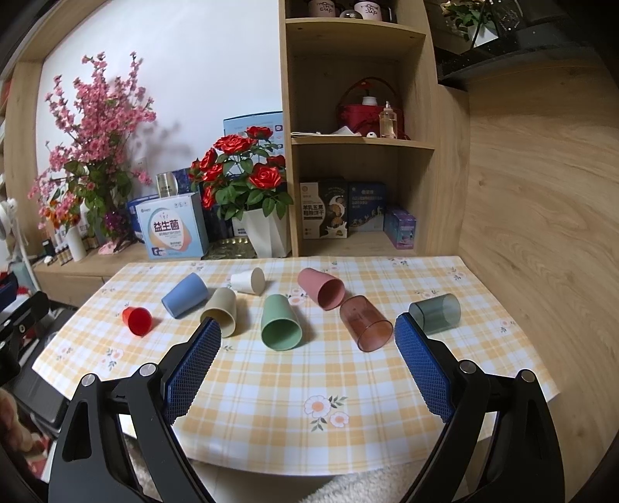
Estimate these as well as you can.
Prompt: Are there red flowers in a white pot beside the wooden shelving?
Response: Yes, red flowers stand in a white pot beside the shelving.

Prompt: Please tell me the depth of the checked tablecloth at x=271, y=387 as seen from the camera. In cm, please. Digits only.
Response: 33.0

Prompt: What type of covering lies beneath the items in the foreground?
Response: A checked tablecloth with flowers

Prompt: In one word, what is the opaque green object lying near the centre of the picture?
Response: Cup

